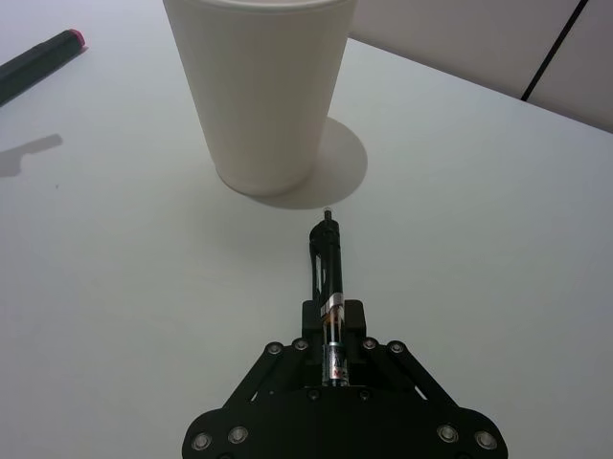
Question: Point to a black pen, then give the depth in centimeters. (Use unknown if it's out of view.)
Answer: x=327, y=259, 18.3cm

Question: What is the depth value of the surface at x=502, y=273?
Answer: 20.4cm

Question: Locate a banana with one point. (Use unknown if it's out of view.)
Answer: unknown

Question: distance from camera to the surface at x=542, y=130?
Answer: 28.5cm

